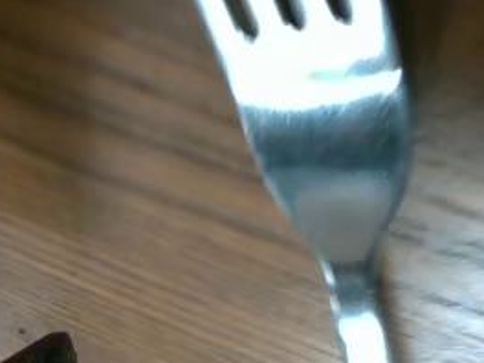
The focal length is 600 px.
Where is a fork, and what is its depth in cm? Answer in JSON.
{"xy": [312, 68], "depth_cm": 8.8}
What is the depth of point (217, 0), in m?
0.09
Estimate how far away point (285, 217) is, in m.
0.10
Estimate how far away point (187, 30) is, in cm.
9.2
